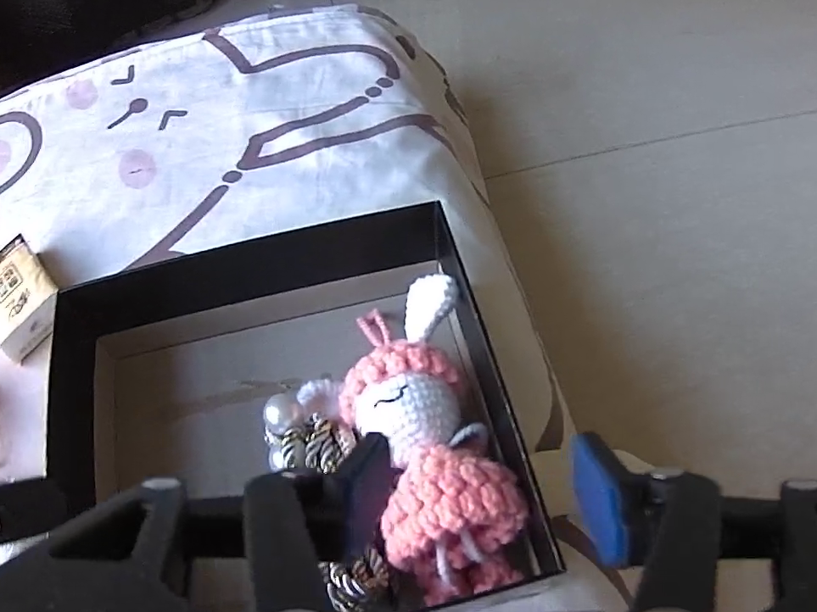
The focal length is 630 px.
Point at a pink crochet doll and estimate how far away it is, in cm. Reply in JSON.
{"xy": [457, 507], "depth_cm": 22.0}
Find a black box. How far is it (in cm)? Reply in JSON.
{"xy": [231, 327], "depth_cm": 32.2}
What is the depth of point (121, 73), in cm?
46.1
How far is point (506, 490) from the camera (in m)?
0.23
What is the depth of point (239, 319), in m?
0.32
